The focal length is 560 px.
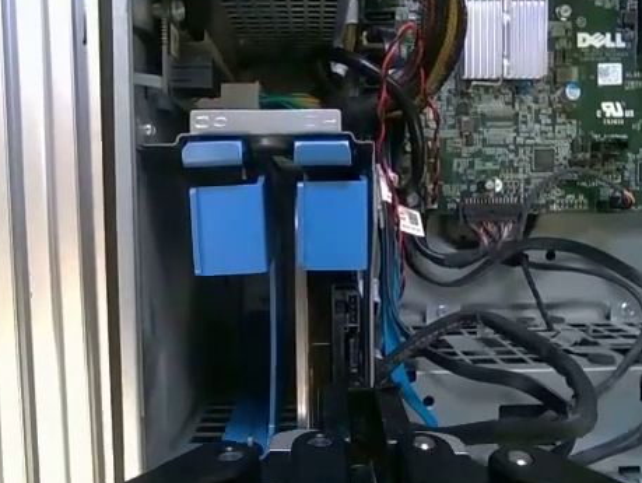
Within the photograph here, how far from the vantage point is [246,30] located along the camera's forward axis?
0.241 m

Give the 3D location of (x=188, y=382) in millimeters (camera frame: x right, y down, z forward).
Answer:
(-54, 57, 223)

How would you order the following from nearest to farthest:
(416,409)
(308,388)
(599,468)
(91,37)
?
(308,388), (416,409), (599,468), (91,37)

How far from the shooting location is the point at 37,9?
30.6cm

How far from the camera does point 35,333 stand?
313 millimetres

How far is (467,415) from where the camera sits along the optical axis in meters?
0.225

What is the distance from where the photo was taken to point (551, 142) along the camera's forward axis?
0.300 meters

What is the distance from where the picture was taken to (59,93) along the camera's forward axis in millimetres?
309

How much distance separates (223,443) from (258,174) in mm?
87

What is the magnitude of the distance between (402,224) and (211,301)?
9.7 cm

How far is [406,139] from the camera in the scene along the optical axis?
259 millimetres

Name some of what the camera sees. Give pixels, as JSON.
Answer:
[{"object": "black disk wire", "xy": [404, 349]}]

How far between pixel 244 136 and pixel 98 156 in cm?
18.3

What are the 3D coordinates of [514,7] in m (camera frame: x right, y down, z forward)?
(0.101, -0.123, 0.289)

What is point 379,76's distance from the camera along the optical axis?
0.222 m

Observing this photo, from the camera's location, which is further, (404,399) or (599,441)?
(599,441)

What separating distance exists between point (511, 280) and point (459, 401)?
0.111 meters

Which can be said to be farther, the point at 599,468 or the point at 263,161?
the point at 599,468
